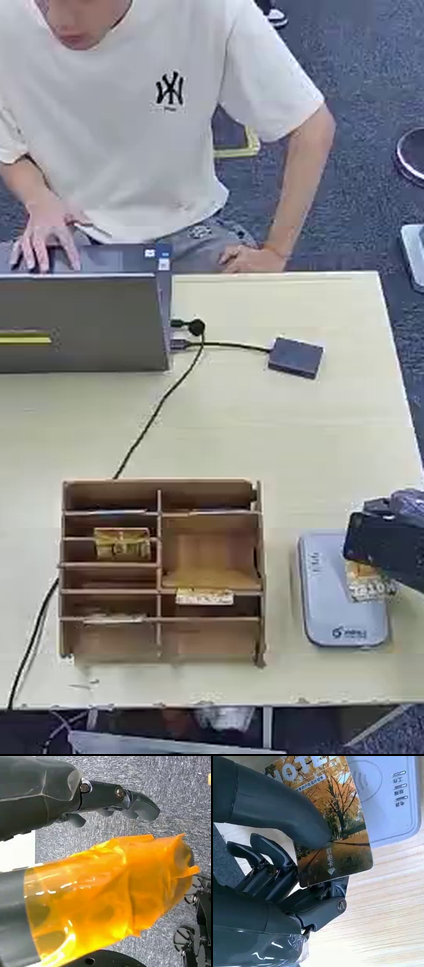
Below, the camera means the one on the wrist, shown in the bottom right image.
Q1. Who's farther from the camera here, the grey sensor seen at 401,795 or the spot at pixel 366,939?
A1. the spot at pixel 366,939

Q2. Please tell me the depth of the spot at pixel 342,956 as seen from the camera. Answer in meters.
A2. 0.280 m

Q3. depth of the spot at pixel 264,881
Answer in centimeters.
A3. 14.7 cm

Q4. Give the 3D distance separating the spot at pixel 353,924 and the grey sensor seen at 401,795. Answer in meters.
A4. 0.169 m

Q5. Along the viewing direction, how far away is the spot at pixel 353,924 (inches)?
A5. 9.6 in

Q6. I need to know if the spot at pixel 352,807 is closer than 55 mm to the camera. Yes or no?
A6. no

